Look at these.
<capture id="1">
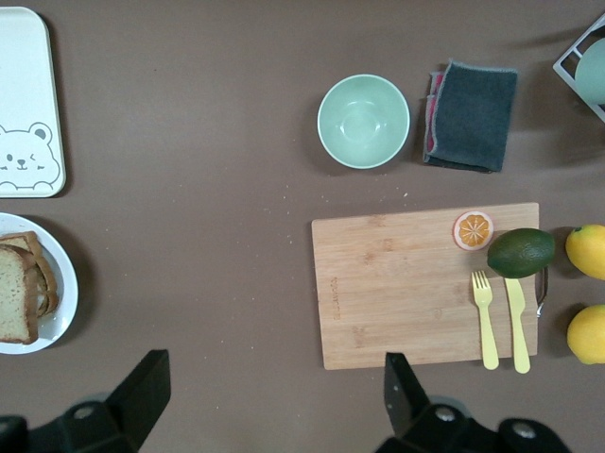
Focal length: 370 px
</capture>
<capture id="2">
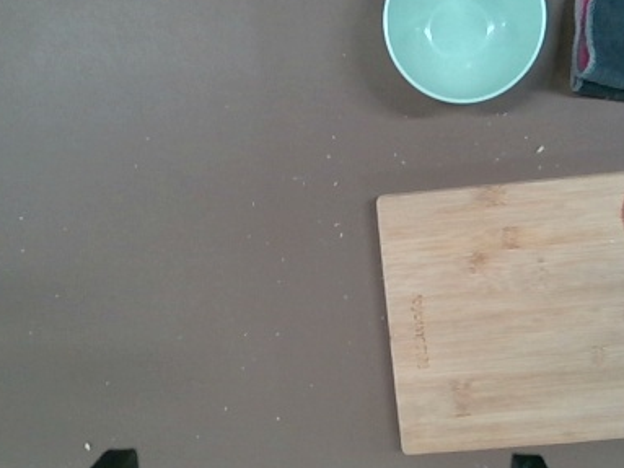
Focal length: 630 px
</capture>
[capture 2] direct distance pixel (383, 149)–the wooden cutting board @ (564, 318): 214 mm
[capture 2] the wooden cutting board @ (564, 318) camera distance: 526 mm
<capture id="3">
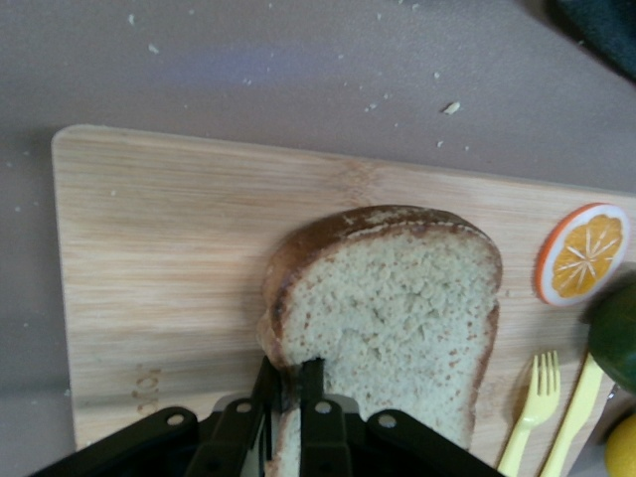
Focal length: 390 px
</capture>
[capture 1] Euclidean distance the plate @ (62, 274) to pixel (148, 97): 302 mm
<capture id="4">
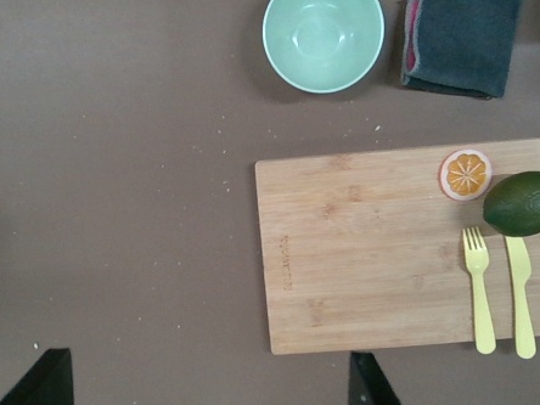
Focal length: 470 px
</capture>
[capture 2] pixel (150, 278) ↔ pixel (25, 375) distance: 159 mm
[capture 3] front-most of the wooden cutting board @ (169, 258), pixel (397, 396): the wooden cutting board @ (169, 258)
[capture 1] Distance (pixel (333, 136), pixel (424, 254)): 218 mm
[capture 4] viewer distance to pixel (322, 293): 565 mm
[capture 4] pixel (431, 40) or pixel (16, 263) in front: pixel (431, 40)
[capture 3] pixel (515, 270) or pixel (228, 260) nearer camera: pixel (228, 260)
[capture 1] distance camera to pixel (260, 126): 535 mm
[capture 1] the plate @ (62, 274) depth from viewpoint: 560 mm
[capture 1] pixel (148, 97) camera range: 535 mm
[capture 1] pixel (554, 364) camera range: 571 mm
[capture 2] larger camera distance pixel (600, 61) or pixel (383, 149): pixel (383, 149)
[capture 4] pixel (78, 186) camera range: 551 mm
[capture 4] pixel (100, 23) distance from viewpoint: 512 mm
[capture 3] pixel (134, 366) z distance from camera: 145 mm
